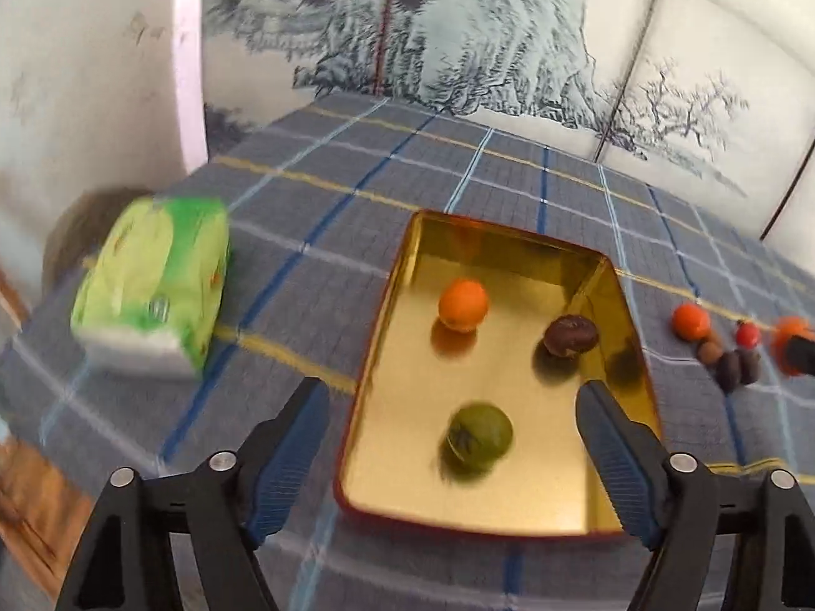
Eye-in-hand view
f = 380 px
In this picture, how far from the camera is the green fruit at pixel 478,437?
19.2 cm
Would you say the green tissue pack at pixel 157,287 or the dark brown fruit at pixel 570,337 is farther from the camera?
the dark brown fruit
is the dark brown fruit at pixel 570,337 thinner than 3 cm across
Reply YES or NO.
NO
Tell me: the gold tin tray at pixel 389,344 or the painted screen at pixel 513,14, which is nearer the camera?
the gold tin tray
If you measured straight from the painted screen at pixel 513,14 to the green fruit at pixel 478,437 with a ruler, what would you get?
72.0 cm
